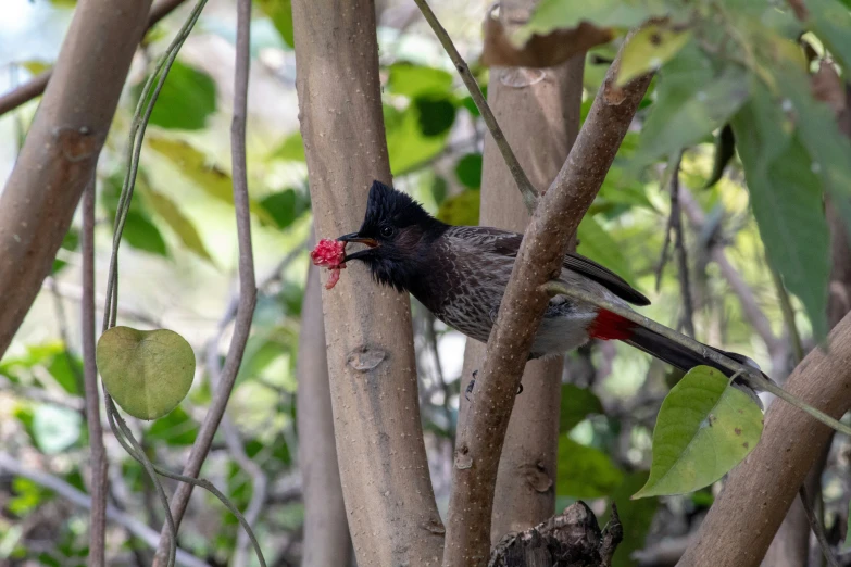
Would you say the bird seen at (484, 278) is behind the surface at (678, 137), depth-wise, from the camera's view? Yes.
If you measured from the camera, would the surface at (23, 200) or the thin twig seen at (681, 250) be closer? The surface at (23, 200) is closer to the camera.
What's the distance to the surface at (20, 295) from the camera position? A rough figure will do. 0.57 m, roughly.
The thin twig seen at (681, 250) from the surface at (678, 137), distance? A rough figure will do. roughly 0.45 m
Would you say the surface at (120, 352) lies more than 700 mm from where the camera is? No.
